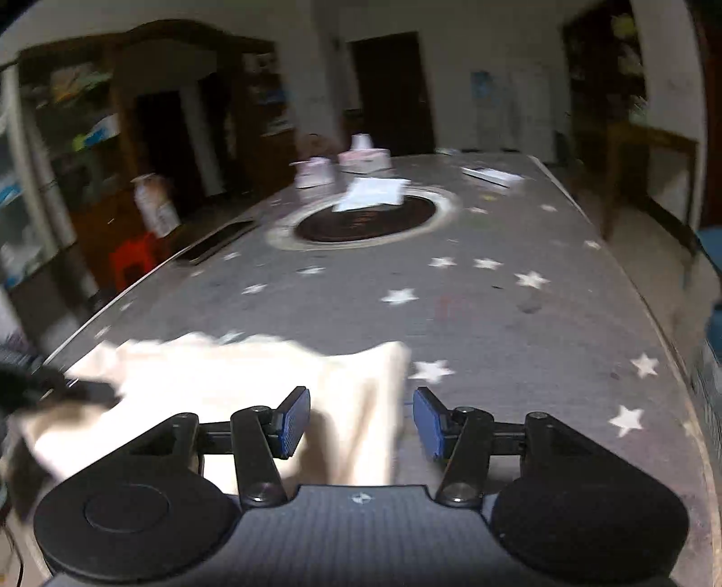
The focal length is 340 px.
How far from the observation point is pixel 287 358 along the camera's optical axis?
0.740 ft

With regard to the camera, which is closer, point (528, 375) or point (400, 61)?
point (528, 375)

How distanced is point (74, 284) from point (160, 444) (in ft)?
6.591

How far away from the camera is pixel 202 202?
4383 mm

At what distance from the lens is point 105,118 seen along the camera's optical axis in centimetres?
155.6

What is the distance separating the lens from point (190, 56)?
10.102 feet

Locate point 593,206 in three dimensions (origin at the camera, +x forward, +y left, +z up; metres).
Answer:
(2.211, -1.947, 0.890)

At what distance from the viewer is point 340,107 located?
380.6 cm

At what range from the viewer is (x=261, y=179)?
3619mm

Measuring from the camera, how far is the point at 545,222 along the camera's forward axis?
1.272ft

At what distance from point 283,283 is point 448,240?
0.639 feet

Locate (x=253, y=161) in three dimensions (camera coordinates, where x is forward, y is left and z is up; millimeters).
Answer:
(3496, 1254, 1762)

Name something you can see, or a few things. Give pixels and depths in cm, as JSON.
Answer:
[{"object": "round black hotplate", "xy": [366, 220], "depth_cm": 50.4}, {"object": "red stool", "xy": [136, 258], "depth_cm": 165.2}, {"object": "tablecloth", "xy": [496, 316], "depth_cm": 24.6}]

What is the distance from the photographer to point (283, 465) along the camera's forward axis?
14.6 cm

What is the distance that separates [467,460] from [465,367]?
0.148 metres

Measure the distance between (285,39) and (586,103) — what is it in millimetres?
3865

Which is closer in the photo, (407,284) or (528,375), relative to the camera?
(528,375)

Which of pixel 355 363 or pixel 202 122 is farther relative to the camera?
pixel 202 122
